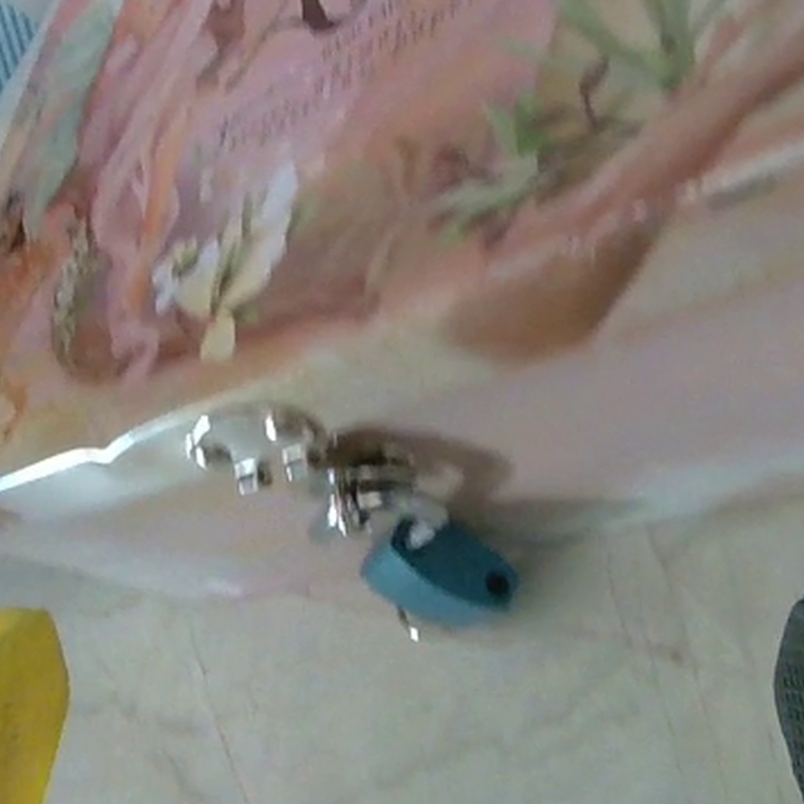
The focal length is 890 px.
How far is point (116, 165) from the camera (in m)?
0.184
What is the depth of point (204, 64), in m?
0.175
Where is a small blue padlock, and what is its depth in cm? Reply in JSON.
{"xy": [441, 574], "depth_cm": 15.9}
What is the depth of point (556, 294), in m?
0.097
